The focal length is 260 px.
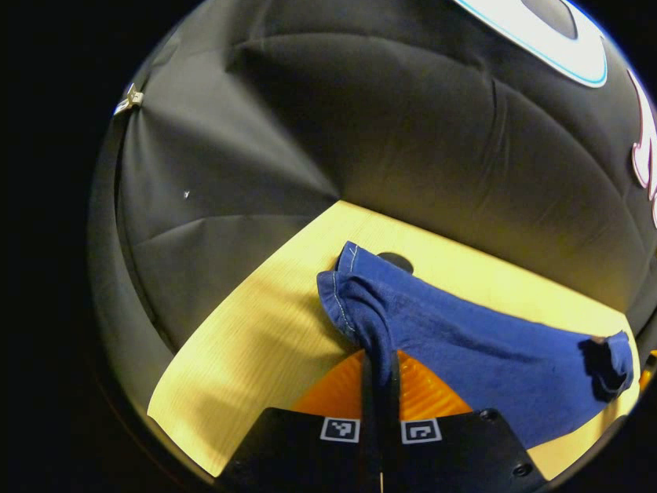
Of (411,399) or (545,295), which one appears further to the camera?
(545,295)

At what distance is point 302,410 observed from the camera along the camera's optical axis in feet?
0.27

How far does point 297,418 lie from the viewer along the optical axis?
0.07 m

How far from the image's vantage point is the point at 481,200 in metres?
0.28

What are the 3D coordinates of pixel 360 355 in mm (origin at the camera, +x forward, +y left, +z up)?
(127, -15, -69)

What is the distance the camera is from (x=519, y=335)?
0.699ft

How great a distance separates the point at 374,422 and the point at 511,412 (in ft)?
0.63

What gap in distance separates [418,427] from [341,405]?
0.03m

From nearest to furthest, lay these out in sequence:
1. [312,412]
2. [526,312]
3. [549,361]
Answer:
[312,412] → [549,361] → [526,312]

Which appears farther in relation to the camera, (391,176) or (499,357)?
(391,176)

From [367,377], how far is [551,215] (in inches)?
13.12

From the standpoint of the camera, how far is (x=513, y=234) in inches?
11.40

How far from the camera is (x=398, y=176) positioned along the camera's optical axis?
1.011ft

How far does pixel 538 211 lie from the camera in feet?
0.80

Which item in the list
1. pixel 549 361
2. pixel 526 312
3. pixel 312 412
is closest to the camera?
pixel 312 412

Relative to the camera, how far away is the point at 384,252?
1.034 ft

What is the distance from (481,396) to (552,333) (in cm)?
16.7

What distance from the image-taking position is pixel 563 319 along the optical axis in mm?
246

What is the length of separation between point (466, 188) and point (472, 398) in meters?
0.28

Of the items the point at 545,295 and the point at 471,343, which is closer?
the point at 471,343

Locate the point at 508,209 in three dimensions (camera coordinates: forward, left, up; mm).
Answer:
(267, -235, 57)

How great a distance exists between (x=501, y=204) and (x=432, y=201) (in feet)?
0.32

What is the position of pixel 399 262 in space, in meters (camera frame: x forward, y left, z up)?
(0.304, -0.088, -0.023)
